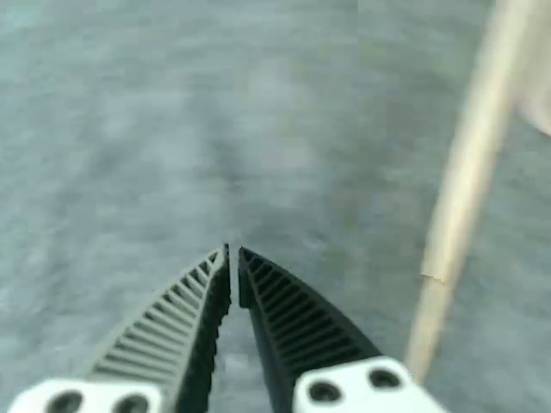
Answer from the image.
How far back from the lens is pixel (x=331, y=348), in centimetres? 8.5 centimeters, roughly.
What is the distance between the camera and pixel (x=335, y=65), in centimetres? Looks like 17.4 centimeters.
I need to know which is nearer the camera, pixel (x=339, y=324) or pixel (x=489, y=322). Pixel (x=339, y=324) is nearer.
